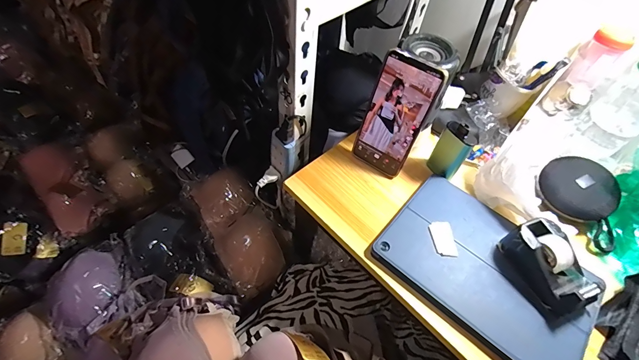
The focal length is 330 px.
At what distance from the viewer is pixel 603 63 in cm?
41.0

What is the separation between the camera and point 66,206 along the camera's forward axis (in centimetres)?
73.9

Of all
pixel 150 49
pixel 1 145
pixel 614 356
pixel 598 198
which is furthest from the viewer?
pixel 1 145

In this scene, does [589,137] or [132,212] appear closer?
[589,137]

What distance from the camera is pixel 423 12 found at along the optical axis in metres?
0.518

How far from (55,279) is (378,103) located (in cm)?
61.3

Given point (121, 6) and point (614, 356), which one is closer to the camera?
point (614, 356)

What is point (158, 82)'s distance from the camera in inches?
27.87

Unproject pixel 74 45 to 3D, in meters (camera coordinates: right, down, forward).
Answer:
(-0.822, -0.453, 1.092)

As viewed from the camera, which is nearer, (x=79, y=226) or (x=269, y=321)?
(x=269, y=321)

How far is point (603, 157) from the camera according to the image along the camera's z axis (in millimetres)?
458

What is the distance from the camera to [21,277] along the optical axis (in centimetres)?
71.3

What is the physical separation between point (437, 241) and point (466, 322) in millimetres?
94

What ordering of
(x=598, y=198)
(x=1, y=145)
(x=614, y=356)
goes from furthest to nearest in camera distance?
(x=1, y=145), (x=598, y=198), (x=614, y=356)

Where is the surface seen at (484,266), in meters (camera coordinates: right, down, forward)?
(0.199, 0.105, 0.392)

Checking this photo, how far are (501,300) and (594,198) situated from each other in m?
0.196

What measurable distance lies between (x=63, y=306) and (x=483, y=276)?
634 millimetres

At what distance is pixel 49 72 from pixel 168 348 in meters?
0.945

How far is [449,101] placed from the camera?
0.512 meters

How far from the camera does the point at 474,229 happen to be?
41.8 cm

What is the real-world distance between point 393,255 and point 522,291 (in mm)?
151

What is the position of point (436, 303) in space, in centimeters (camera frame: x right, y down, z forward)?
(13.9, 14.7, 38.5)

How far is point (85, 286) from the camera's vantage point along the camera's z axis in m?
0.540
